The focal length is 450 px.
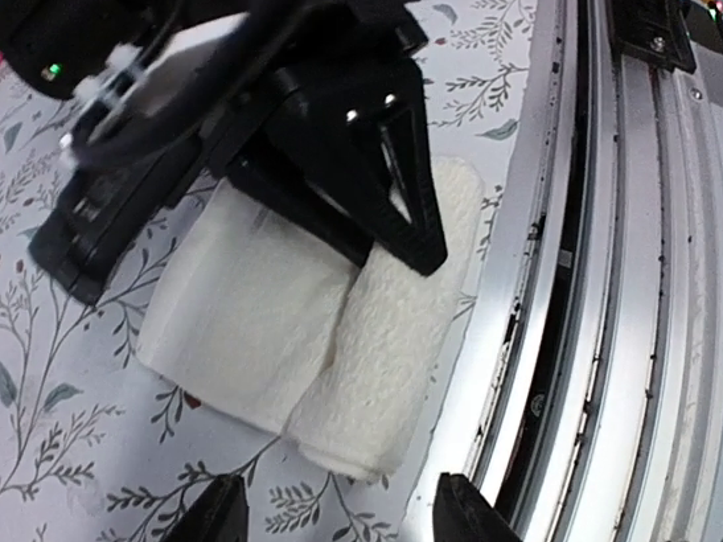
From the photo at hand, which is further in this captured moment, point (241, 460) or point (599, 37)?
point (599, 37)

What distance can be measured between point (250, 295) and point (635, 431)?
17.9 cm

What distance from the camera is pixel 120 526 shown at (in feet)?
0.513

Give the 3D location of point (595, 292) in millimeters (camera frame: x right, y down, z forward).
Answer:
(109, 10, 190)

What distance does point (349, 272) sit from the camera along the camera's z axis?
188 millimetres

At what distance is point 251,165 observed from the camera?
156mm

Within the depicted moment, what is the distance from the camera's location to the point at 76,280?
9.0 centimetres

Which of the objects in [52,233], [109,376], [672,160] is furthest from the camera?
[672,160]

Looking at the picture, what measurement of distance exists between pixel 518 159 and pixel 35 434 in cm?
28.8

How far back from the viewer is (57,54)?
142mm

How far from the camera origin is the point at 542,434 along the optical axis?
17.5cm

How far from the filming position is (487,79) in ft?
0.820

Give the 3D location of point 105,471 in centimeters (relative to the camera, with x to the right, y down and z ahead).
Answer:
(-11.5, 9.1, 16.7)

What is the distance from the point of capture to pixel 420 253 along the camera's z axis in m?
0.159

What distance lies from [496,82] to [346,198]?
0.167 meters

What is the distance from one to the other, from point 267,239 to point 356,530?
0.430ft

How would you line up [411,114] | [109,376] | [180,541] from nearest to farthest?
[180,541] < [411,114] < [109,376]

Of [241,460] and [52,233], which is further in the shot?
[241,460]

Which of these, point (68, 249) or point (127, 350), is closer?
point (68, 249)

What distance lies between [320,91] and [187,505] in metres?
0.166

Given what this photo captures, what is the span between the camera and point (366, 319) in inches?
6.20

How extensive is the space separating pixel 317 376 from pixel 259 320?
3.9cm

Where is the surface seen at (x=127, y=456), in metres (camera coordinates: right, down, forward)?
(-0.103, 0.083, 0.170)
